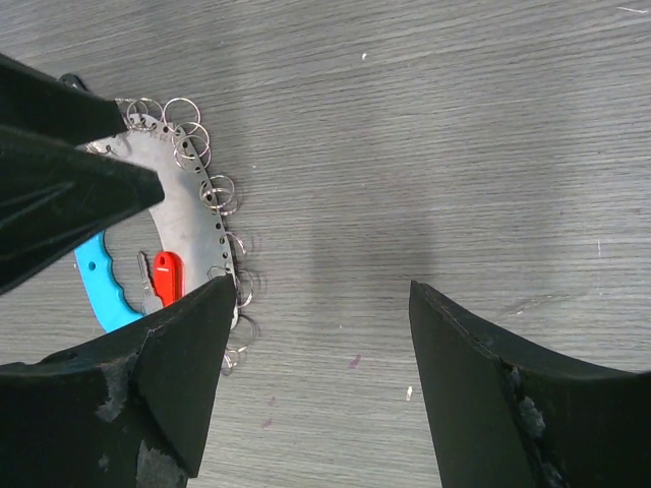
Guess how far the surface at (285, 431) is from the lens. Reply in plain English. The surface at (285, 431) lies at roughly 0.25 metres from the camera.
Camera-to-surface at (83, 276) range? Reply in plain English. The distance from the camera to the surface at (83, 276) comes out to 0.28 metres.
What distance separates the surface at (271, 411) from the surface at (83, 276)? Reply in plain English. As the crow flies, the surface at (271, 411) to the surface at (83, 276) is 0.16 metres.
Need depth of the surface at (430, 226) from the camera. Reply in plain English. From where the picture was taken, the surface at (430, 226) is about 0.22 metres away.
